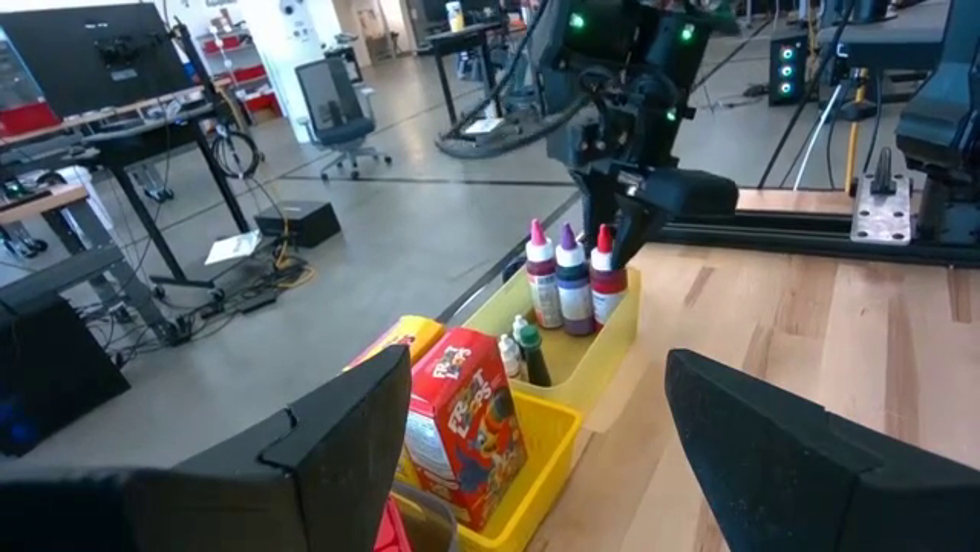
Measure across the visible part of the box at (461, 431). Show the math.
True size ~ 13.3 cm
Opposite edges: (438, 342), (485, 522)
Apparent size = sqrt((485 - 438)**2 + (522 - 342)**2) = 186 px
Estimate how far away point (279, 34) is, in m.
5.097
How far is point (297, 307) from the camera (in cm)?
258.0
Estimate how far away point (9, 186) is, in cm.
227.8
